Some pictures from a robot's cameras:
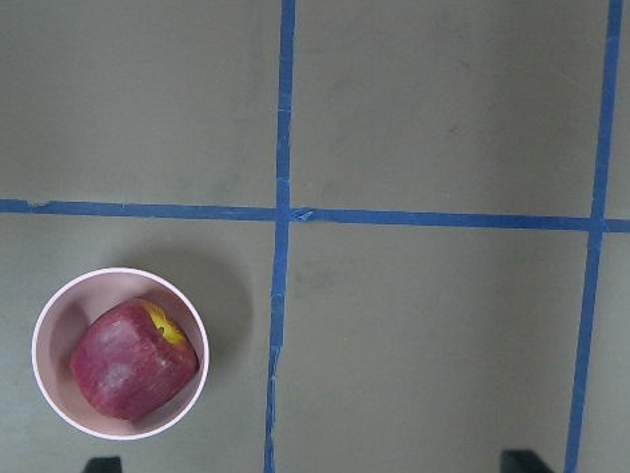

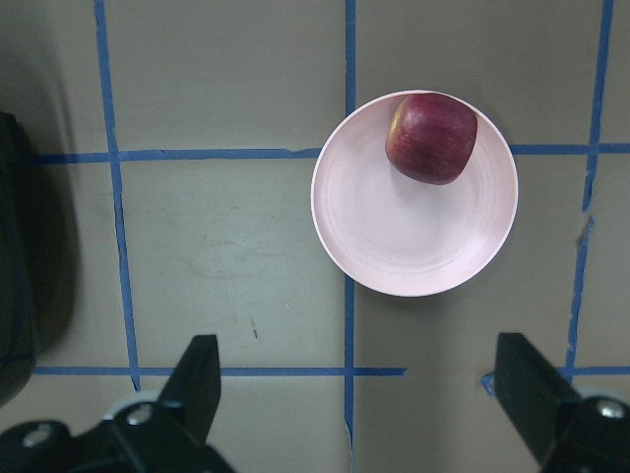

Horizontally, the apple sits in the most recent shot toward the right.
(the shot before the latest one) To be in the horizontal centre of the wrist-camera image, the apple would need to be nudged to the right.
